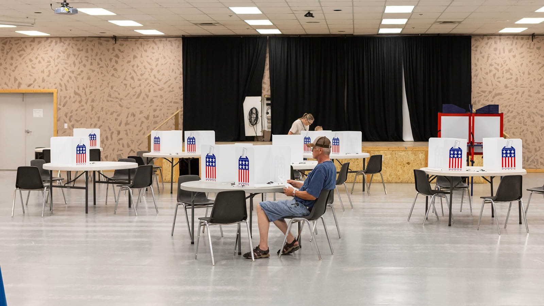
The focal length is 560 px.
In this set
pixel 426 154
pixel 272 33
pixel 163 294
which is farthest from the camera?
pixel 272 33

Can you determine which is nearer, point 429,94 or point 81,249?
point 81,249

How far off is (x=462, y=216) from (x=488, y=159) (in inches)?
36.9

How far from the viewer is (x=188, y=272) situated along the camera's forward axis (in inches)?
199

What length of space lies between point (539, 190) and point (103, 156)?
1130 centimetres

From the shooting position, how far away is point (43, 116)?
51.2ft

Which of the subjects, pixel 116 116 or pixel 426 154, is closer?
pixel 426 154

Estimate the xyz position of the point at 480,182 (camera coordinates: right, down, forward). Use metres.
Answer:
(4.62, 0.65, 12.50)

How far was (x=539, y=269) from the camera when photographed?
5152 millimetres

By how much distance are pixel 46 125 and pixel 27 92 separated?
39.5 inches

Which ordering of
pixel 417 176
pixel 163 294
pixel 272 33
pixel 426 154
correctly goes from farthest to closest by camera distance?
1. pixel 272 33
2. pixel 426 154
3. pixel 417 176
4. pixel 163 294

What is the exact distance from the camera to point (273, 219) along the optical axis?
5.48 metres

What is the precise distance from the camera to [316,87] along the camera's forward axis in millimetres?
15438

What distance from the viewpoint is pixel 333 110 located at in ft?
50.5

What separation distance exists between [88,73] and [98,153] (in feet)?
16.9

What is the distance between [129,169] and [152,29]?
19.8 ft

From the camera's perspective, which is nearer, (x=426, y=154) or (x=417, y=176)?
(x=417, y=176)

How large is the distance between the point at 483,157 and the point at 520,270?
2.86 meters

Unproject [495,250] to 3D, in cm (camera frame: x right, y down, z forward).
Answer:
(236, 102, 595)

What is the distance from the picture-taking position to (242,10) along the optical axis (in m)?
11.6

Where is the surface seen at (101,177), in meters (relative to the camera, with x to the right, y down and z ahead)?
(-4.02, 0.58, 13.33)

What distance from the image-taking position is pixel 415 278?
4.85 metres

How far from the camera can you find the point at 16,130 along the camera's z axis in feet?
51.3
